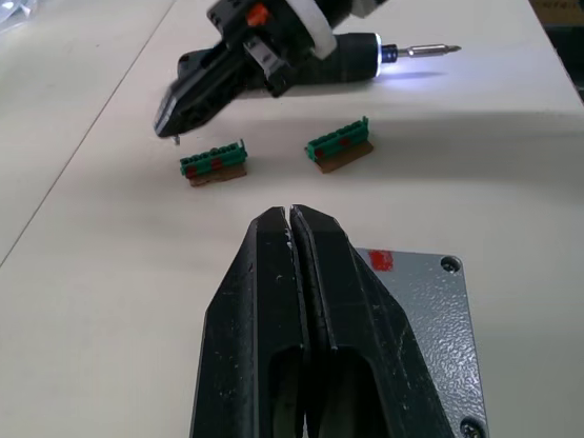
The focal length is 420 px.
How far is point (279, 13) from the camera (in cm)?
23.6
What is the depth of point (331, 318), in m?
0.061
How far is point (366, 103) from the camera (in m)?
0.336
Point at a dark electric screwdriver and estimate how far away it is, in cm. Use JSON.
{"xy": [360, 55], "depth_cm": 33.1}
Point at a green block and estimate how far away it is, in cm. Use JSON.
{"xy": [350, 135], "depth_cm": 29.1}
